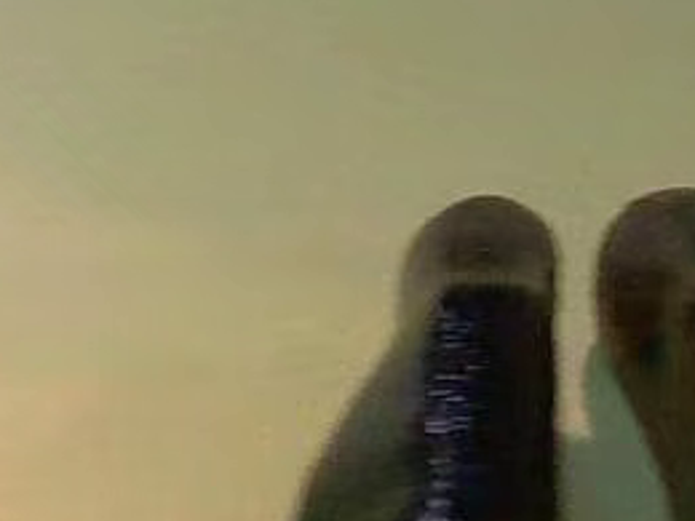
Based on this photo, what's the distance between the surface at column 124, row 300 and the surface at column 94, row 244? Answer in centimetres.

roughly 1.0cm

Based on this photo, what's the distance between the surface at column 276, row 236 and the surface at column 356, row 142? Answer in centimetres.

roughly 1.9cm

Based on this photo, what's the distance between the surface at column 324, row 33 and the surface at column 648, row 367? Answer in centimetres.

roughly 9.8cm

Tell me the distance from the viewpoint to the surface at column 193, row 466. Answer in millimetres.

The camera is 128mm from the surface at column 193, row 466.

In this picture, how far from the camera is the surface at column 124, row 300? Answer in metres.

Depth: 0.140m.

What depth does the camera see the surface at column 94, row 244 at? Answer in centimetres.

About 14.4cm.

